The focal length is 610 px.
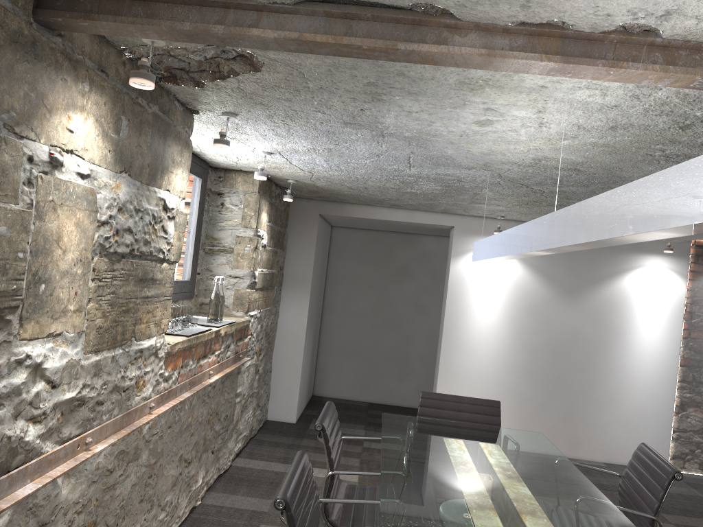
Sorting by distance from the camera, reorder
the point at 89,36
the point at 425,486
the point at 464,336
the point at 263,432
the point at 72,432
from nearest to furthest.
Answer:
1. the point at 89,36
2. the point at 72,432
3. the point at 425,486
4. the point at 263,432
5. the point at 464,336

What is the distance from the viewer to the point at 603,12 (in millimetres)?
1402

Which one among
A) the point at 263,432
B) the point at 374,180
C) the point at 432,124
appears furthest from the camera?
the point at 263,432

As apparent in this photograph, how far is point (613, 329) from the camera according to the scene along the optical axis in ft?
18.6

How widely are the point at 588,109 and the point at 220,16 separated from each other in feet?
4.26

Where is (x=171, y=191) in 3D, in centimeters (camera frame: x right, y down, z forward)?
(-79, -32, 268)

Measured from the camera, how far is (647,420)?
5625 millimetres

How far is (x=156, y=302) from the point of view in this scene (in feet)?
8.64

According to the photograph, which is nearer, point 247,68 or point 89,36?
point 89,36

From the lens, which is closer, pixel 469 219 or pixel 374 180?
pixel 374 180

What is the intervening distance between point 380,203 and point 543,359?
2.11 m

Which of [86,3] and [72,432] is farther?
[72,432]

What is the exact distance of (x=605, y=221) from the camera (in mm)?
1388

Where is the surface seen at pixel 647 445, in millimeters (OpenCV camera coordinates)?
(1389, 857, 2862)

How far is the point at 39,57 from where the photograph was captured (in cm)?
161

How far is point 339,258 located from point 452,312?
188 centimetres

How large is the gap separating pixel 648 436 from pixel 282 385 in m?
3.43

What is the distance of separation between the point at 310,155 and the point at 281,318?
256 cm

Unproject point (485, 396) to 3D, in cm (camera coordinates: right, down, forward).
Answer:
(126, 125, 571)

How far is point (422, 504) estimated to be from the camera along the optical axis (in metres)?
2.13

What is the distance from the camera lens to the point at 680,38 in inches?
58.9

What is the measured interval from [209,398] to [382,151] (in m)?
1.78

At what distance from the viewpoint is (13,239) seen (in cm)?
157
